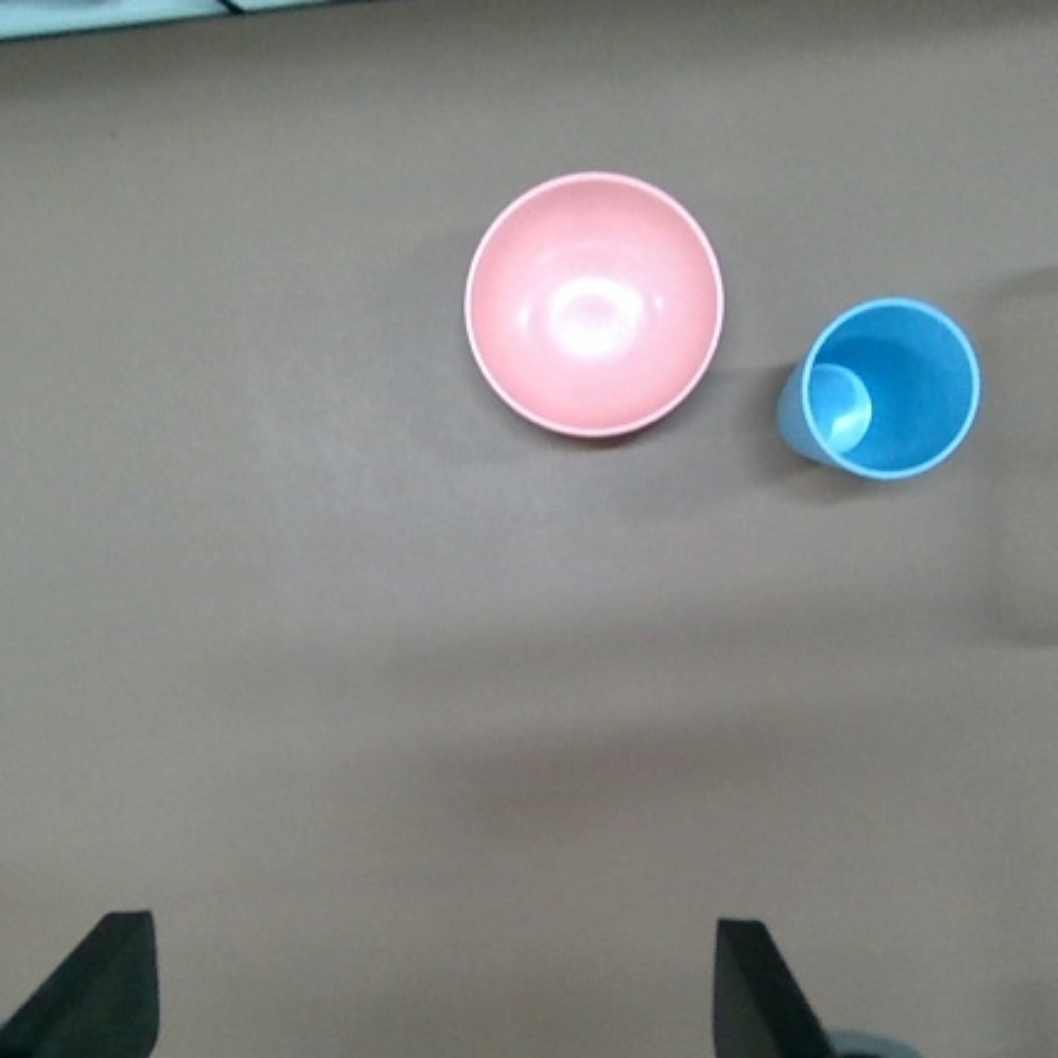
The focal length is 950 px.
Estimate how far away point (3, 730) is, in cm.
58.2
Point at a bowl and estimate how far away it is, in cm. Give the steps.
Location: (595, 288)
Edges: (594, 173), (594, 435)
Apparent span = 435 - 173 = 262 px
Physical span ≈ 13.6 cm
Depth = focal length × physical span / apparent span = 950 × 13.6 / 262 = 49.3 cm
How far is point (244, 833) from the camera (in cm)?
58.2
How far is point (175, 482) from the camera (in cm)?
56.7
